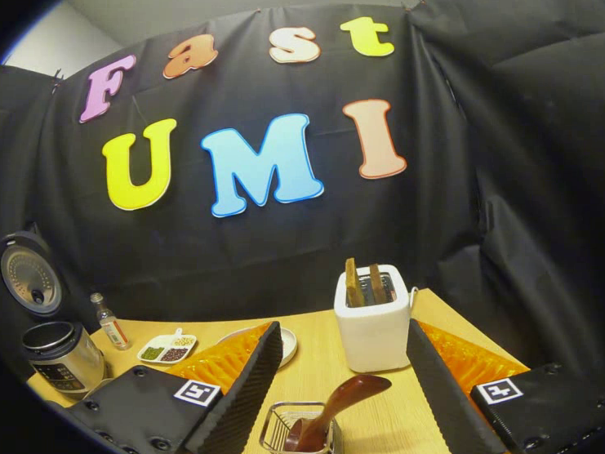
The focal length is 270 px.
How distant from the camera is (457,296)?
0.749 m

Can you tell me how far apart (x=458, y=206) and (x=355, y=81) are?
23.99 inches

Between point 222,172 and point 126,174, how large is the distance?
0.361 metres

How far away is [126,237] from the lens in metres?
0.743

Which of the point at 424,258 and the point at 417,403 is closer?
the point at 417,403

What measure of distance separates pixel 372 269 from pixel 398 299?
0.094m

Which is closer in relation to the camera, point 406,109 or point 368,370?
point 368,370

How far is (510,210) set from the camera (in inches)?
24.05

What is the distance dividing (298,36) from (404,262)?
1047 mm

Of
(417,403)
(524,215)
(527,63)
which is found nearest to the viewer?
(417,403)

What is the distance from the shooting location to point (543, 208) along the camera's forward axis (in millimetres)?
477

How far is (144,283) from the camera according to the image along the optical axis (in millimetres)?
760

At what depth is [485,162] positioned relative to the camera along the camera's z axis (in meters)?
0.677

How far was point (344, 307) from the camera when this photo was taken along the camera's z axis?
1.249 feet

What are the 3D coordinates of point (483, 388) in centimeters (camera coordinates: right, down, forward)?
(5.7, 6.4, 5.5)

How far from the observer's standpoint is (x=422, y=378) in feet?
0.323

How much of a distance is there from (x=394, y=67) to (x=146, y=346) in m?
1.336

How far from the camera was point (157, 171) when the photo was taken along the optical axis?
2.394 ft

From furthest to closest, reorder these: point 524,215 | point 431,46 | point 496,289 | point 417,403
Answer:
point 431,46, point 496,289, point 524,215, point 417,403

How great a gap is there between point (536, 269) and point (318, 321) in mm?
634

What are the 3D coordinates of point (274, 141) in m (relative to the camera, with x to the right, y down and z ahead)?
(-0.091, -0.290, 0.754)

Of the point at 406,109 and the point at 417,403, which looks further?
the point at 406,109

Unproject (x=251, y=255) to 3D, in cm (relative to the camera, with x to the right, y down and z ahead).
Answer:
(-15.5, 9.8, 76.7)
